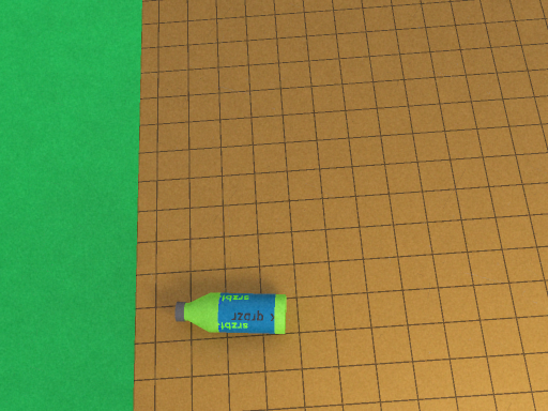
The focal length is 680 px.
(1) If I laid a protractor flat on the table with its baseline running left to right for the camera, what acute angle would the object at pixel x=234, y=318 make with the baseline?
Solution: About 2 degrees.
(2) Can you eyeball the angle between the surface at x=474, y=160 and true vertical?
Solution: About 90 degrees.
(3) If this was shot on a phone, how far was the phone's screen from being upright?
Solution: About 66 degrees.
